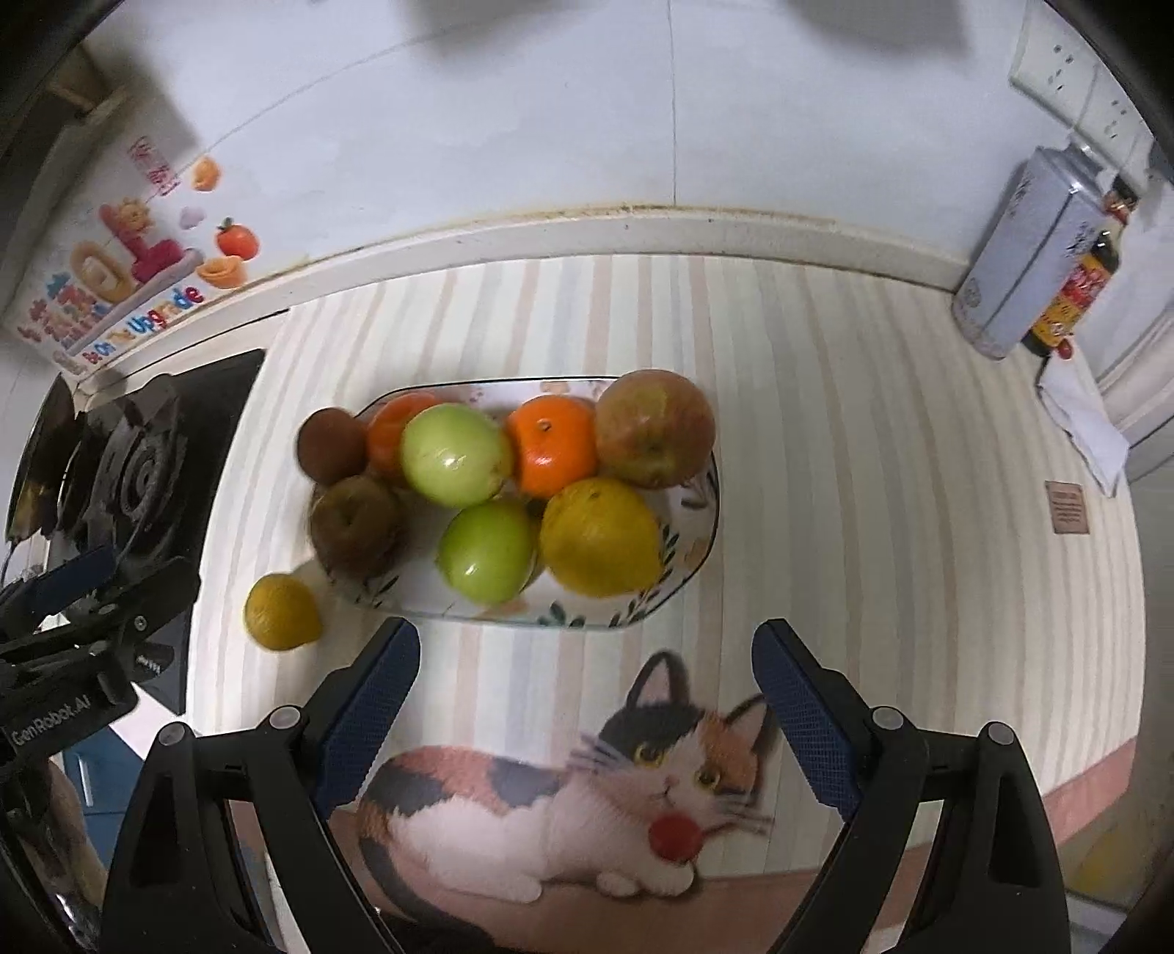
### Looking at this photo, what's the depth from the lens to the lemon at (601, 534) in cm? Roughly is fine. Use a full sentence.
In camera coordinates, the lemon at (601, 534) has a depth of 22 cm.

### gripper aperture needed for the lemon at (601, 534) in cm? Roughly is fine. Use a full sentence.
To fit around the lemon at (601, 534), the fingers should spread 6 cm.

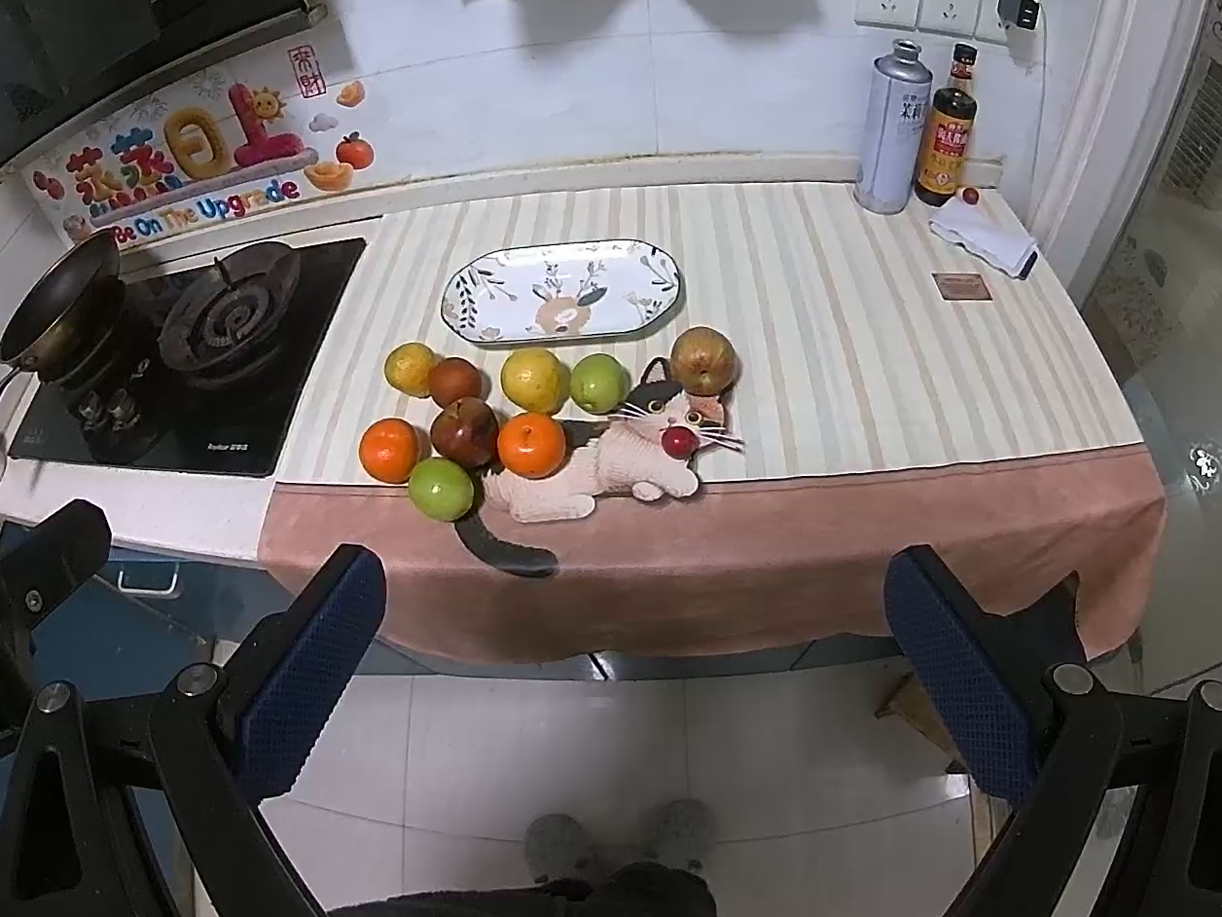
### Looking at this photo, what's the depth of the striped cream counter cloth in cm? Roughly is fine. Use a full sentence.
In camera coordinates, the striped cream counter cloth has a depth of 58 cm.

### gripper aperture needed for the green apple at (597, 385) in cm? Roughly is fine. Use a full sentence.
To fit around the green apple at (597, 385), the fingers should spread 6 cm.

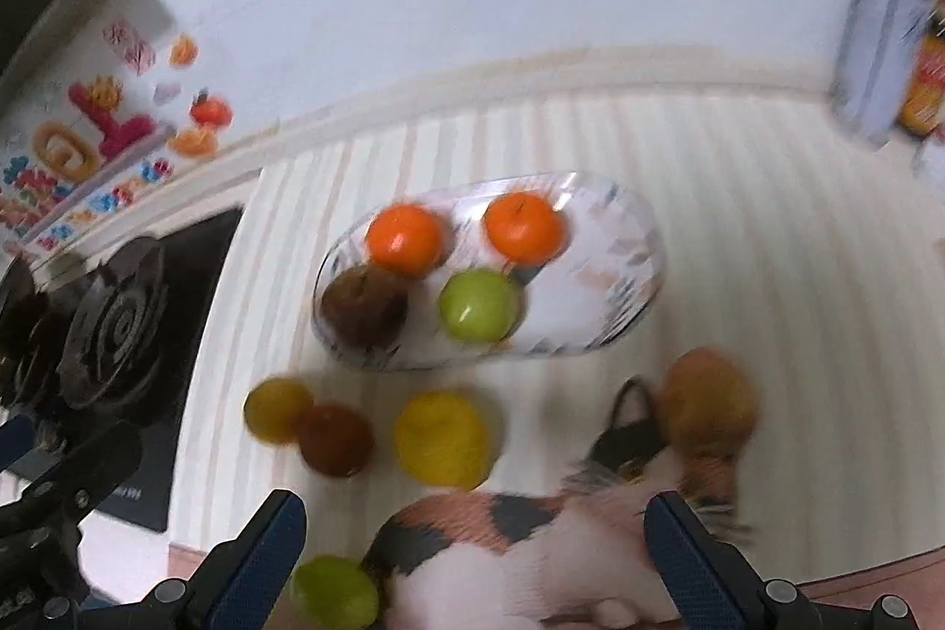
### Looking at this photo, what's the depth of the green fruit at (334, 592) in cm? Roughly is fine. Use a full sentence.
In camera coordinates, the green fruit at (334, 592) has a depth of 26 cm.

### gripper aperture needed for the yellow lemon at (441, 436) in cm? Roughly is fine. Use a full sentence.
To fit around the yellow lemon at (441, 436), the fingers should spread 6 cm.

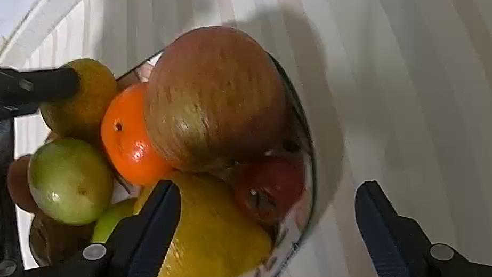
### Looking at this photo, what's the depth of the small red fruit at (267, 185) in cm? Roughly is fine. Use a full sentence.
In camera coordinates, the small red fruit at (267, 185) has a depth of 14 cm.

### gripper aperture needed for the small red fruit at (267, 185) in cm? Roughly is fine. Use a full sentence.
To fit around the small red fruit at (267, 185), the fingers should spread 3 cm.

